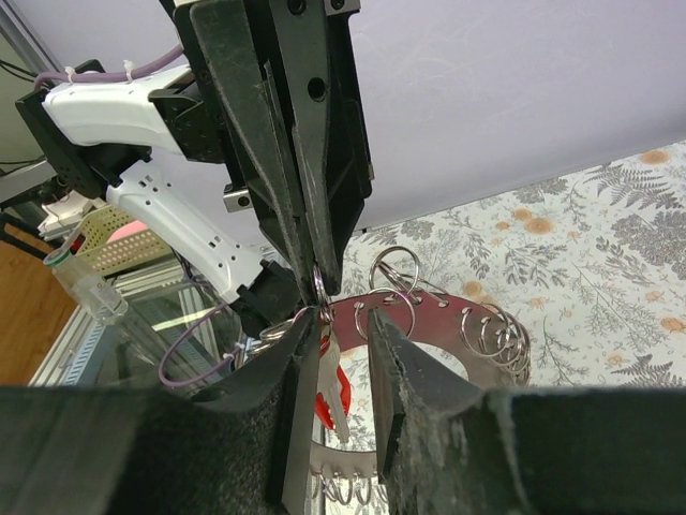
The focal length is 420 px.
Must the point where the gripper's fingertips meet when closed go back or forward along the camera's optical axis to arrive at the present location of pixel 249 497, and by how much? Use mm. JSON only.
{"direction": "back", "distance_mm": 94}

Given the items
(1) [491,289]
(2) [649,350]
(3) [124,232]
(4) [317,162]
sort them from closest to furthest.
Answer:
(4) [317,162] → (2) [649,350] → (1) [491,289] → (3) [124,232]

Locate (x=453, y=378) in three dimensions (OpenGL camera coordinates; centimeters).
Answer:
(2.2, -2.4, -8.6)

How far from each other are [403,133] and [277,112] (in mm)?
616

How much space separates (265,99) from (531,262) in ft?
1.761

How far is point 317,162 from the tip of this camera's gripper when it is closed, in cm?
5.8

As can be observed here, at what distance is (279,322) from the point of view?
1.741 ft

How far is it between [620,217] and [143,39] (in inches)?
29.99

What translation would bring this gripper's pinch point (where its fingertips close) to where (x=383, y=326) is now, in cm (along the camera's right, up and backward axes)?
(1.1, 0.0, 2.8)

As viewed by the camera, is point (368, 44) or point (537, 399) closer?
point (537, 399)

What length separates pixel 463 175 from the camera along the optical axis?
31.46 inches

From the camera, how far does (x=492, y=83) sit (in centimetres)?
68.9

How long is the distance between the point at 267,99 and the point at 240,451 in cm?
14.4

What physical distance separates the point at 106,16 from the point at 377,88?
16.45 inches

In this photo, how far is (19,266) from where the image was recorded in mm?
2042

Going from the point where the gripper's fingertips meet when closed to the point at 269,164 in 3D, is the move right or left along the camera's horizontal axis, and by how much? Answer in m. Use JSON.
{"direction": "left", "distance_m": 0.029}

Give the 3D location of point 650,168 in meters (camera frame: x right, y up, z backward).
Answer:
(0.488, 0.150, -0.667)

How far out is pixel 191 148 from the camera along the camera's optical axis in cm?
32.3

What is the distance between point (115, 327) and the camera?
838mm

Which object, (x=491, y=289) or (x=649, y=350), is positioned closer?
(x=649, y=350)

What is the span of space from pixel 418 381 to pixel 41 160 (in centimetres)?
85.1

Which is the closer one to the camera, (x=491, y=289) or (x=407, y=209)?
(x=491, y=289)

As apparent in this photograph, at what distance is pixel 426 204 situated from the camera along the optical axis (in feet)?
2.751

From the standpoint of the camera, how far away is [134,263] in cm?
99.1

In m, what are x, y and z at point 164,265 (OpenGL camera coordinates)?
(-0.416, -0.007, -0.954)

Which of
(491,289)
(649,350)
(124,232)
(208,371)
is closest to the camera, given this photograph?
(649,350)

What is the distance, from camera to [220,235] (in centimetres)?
51.5
